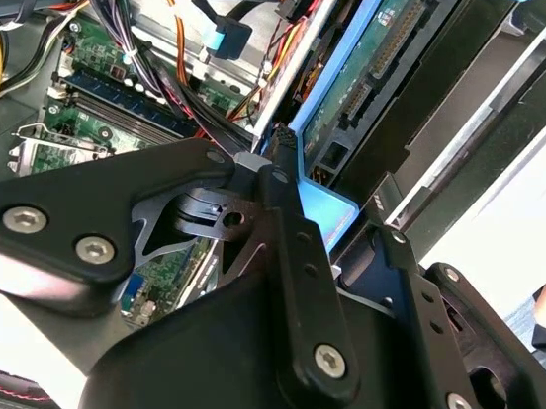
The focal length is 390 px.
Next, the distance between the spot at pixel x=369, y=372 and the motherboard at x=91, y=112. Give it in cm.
~31.8 cm
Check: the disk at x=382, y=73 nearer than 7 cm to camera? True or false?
false
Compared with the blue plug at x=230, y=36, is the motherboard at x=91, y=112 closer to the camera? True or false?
false
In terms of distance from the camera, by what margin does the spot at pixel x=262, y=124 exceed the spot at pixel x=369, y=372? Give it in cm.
12.2 cm.
